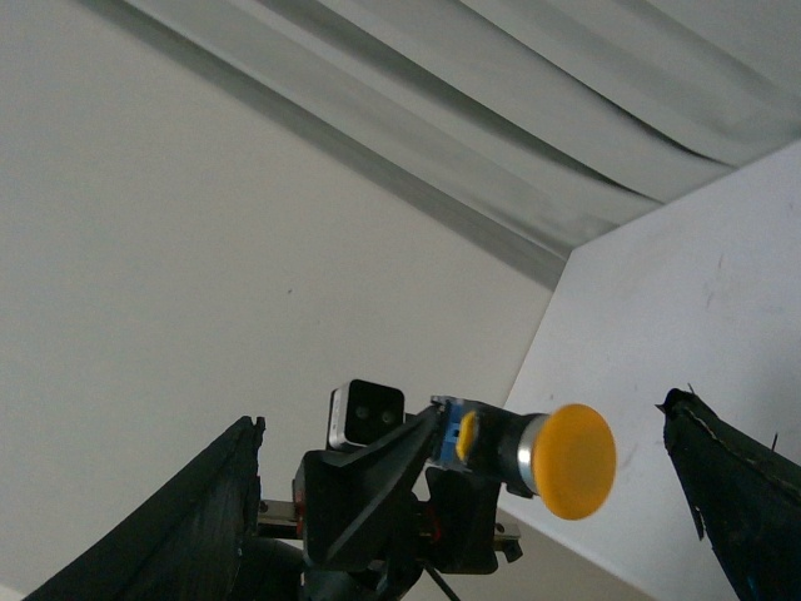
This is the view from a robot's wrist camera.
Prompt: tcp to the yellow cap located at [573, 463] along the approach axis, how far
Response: Around 3.1 cm to go.

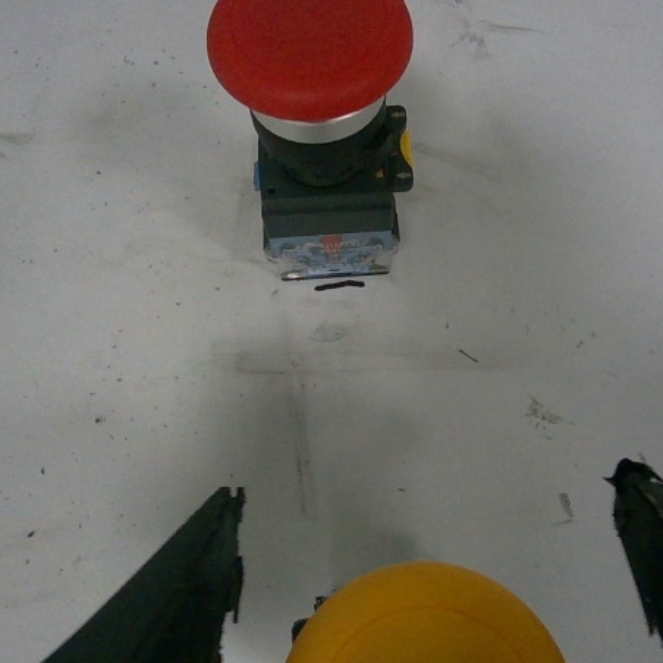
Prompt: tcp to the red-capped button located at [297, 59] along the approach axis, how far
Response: Around 4.6 cm to go.

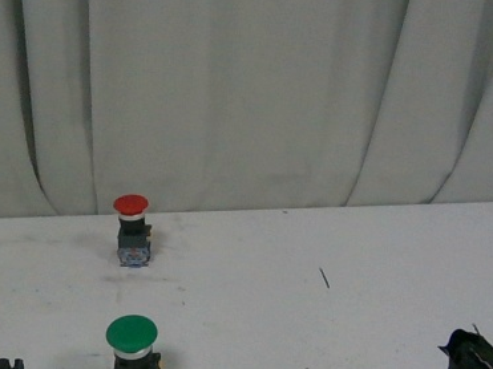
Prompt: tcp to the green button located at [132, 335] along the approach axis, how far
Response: Around 23.1 cm to go.

